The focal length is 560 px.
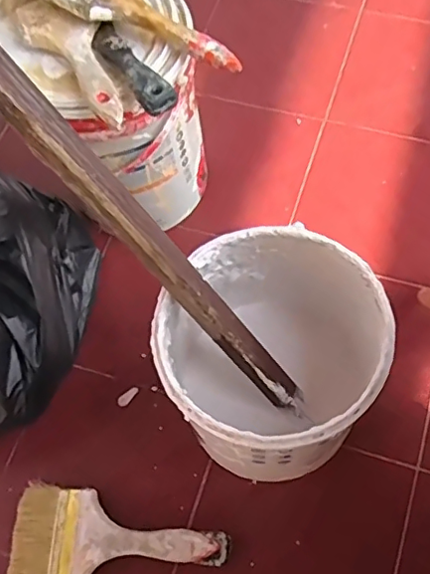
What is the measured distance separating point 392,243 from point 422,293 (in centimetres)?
9.3

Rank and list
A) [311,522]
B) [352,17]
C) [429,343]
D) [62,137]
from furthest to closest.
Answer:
[352,17] → [429,343] → [311,522] → [62,137]

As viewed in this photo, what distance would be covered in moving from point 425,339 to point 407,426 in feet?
0.320

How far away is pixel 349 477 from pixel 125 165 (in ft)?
1.238

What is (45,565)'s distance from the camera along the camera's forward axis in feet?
1.668

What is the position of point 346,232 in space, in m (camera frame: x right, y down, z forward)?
(0.156, -0.063, 0.668)

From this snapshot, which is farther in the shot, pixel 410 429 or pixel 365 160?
pixel 365 160

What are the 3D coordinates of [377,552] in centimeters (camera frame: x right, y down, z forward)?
(15.6, 25.4, 50.3)

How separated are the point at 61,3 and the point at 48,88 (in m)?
0.066

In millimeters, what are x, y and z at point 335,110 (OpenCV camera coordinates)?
(154, -221, 741)

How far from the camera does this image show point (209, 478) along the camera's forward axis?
21.37 inches

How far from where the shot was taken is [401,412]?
1.825 feet

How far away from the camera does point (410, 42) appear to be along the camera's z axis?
2.514 ft

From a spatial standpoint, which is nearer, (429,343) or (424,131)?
(429,343)

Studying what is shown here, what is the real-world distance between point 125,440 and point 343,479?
228mm

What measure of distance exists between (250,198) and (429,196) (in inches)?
8.44

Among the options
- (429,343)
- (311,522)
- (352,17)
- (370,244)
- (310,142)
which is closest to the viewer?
(311,522)

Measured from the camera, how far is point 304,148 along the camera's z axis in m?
0.720

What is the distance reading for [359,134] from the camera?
2.374ft

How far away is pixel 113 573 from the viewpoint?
0.506m

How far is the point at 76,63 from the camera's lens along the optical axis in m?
0.498

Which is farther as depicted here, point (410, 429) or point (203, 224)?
point (203, 224)

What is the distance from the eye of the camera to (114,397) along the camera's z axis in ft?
1.968
